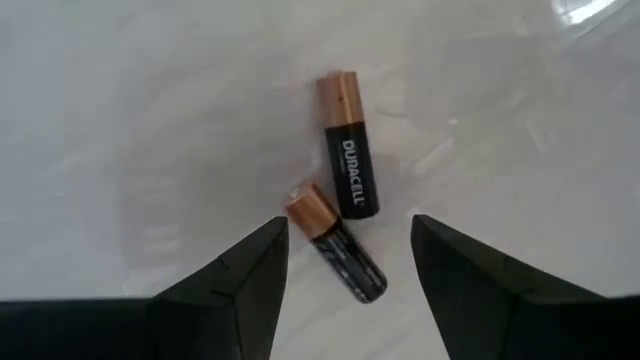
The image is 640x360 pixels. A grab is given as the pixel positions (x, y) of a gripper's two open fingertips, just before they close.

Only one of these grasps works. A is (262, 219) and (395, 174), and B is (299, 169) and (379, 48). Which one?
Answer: A

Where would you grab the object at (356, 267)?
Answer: [[254, 211], [399, 182]]

